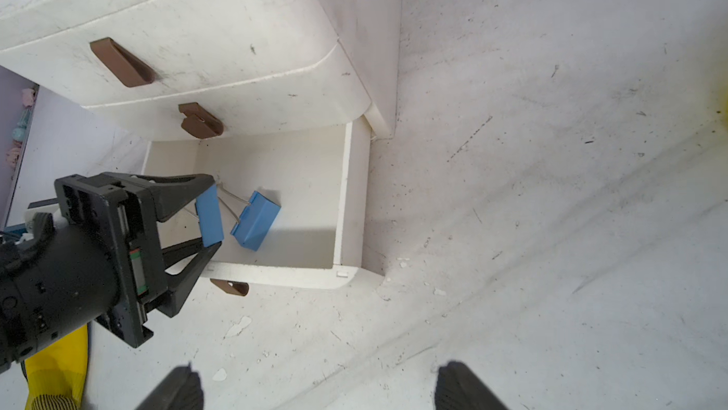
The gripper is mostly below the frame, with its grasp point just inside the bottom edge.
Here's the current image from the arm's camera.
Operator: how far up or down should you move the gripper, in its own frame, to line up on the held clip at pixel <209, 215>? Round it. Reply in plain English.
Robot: Shift 3 inches down.
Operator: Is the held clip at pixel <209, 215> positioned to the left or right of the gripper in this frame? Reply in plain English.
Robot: Hmm, left.
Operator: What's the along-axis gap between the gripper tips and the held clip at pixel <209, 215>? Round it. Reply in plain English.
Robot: Still 8 inches.
